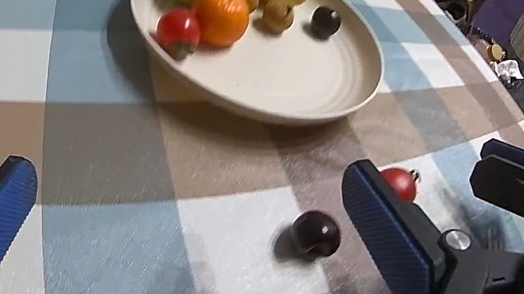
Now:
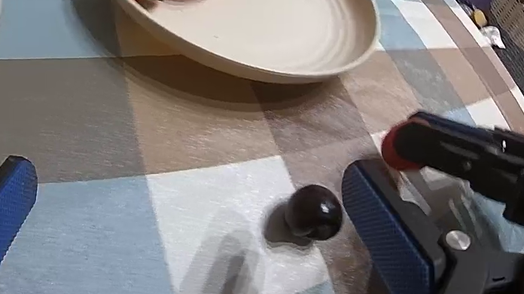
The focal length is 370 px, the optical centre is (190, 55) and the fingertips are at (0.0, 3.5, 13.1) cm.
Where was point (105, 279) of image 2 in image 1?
[139, 283]
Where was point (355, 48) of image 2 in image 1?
[362, 91]
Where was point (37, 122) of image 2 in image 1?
[85, 156]
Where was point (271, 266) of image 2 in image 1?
[278, 278]
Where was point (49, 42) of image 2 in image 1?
[93, 89]
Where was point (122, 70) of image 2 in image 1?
[157, 114]
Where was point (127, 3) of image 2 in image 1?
[159, 56]
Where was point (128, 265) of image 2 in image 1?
[158, 272]
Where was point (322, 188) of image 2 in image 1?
[324, 213]
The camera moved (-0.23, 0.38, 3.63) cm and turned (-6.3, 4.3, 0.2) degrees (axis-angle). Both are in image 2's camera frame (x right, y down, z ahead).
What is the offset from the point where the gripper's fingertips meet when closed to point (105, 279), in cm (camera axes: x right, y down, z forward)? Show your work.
Same point in image 1: (139, 283)
Lens distortion: too large to triangulate
Depth by eye: about 12.2 cm
Right of the camera: about -3.3 cm
Down from the camera: about 8.7 cm
Offset = (right, down, depth) - fingertips = (-3.3, 8.7, 12.2) - (0.0, 3.5, 13.1) = (-3.3, 5.2, -0.9) cm
Is that point where the fingertips would close? no
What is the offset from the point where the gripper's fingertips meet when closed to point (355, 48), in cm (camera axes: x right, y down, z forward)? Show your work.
Same point in image 1: (362, 91)
Lens distortion: too large to triangulate
Depth by eye: about 25.2 cm
Right of the camera: about 12.1 cm
Down from the camera: about -0.6 cm
Offset = (right, down, depth) - fingertips = (12.1, -0.6, 25.2) - (0.0, 3.5, 13.1) = (12.1, -4.1, 12.1) cm
Is that point where the fingertips would close? no
